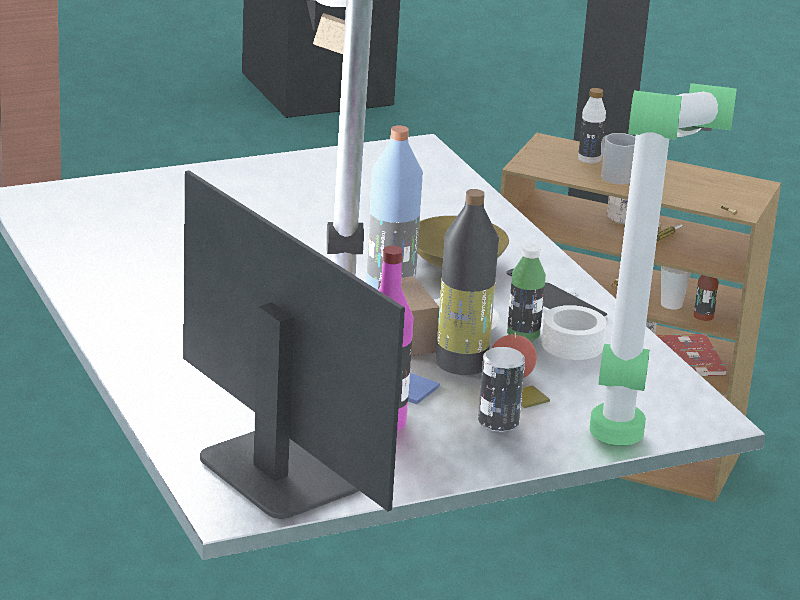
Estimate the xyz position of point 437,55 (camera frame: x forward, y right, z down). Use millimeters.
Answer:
(7420, 130, -848)

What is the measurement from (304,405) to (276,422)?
55mm

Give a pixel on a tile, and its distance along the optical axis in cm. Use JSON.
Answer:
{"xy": [532, 397], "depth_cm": 347.1}

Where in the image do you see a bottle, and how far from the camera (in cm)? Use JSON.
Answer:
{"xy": [527, 294], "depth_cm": 361.2}

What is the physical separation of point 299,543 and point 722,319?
107.7cm

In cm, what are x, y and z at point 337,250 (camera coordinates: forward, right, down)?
(357.4, -10.4, -8.3)

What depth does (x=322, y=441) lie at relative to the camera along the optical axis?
10.208 ft

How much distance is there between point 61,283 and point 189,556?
3.550ft

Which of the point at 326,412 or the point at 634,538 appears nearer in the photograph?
the point at 326,412

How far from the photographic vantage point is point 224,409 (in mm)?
3393

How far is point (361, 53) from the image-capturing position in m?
3.365

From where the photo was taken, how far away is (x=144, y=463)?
129.17 inches

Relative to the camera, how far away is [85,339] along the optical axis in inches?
140.57

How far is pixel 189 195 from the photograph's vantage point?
10.617ft

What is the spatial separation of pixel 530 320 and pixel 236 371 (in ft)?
1.998

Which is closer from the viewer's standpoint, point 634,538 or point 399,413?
point 399,413

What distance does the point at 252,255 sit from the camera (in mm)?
3136

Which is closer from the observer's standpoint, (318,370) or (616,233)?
(318,370)

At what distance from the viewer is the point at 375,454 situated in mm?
3009
